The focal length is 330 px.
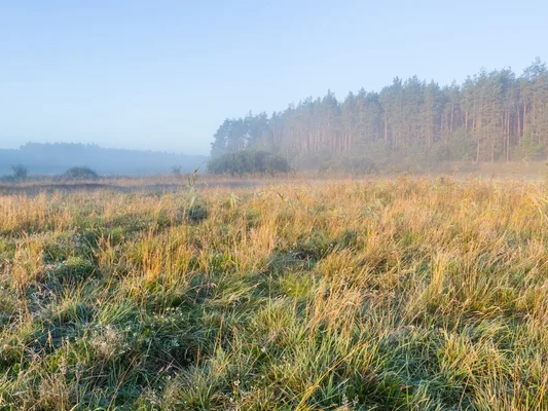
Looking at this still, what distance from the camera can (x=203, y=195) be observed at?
27.6 ft

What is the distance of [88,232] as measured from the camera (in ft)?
14.8

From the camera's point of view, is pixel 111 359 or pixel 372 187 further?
pixel 372 187

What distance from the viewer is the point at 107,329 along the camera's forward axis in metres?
1.93

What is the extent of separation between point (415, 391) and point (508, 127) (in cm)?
5357

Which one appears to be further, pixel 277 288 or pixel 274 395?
pixel 277 288

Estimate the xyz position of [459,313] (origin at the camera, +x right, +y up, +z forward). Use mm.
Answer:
(1380, -810, 2448)

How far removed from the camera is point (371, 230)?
14.4 ft

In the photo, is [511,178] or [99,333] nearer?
[99,333]

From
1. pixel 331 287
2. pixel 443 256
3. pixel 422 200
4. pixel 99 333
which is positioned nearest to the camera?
pixel 99 333

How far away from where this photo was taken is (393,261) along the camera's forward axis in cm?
338

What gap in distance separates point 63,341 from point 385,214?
461 cm

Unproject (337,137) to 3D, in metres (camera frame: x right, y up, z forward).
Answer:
(12.64, 13.58, 64.88)

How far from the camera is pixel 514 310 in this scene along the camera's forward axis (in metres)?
2.52

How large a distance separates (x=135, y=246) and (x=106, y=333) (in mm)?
1968

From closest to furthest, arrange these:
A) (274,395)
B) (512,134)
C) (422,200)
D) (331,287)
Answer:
(274,395) → (331,287) → (422,200) → (512,134)

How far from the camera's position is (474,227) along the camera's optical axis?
4494 millimetres

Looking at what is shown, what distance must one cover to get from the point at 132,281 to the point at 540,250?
4.02 m

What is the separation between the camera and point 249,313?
242cm

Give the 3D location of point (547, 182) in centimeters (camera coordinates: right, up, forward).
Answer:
(638, 54, 768)

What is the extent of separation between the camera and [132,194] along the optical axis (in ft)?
34.8

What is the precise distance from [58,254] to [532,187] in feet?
30.6

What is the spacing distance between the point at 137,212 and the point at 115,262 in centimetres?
264
